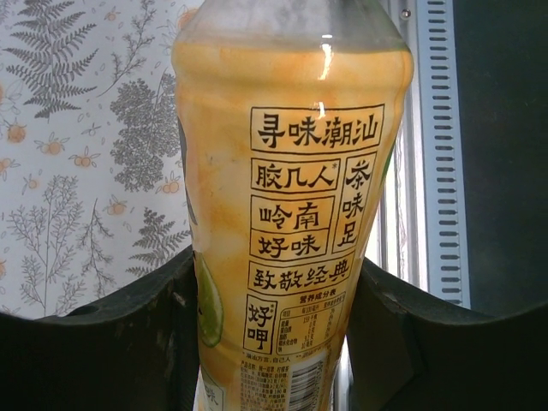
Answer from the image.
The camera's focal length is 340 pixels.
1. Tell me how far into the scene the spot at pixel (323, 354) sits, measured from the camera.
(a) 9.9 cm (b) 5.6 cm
a
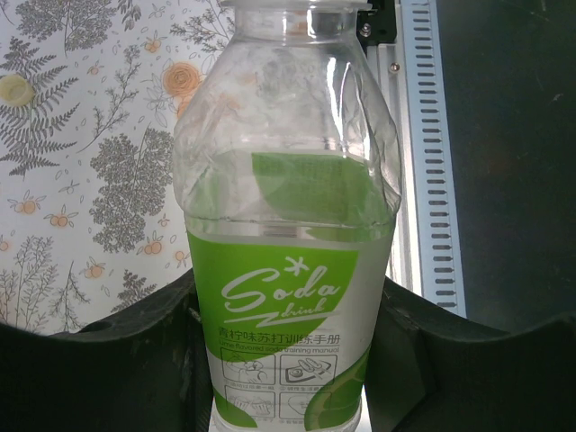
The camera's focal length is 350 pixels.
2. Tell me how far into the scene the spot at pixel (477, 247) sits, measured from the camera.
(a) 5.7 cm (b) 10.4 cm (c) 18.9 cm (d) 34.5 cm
d
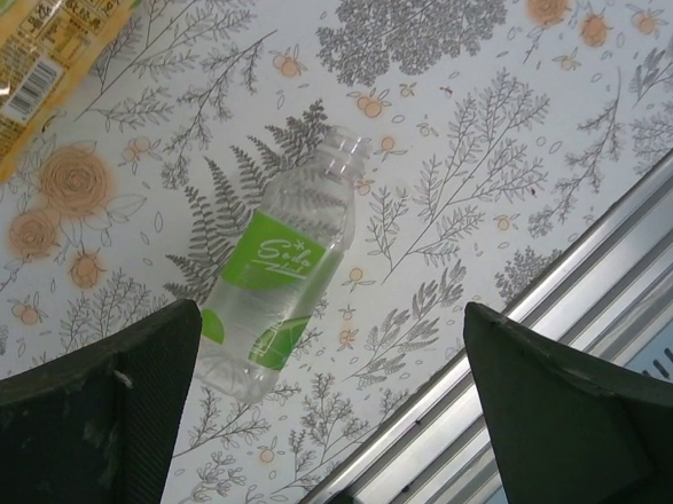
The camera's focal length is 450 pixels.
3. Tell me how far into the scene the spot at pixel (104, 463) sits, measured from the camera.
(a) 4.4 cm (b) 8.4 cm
b
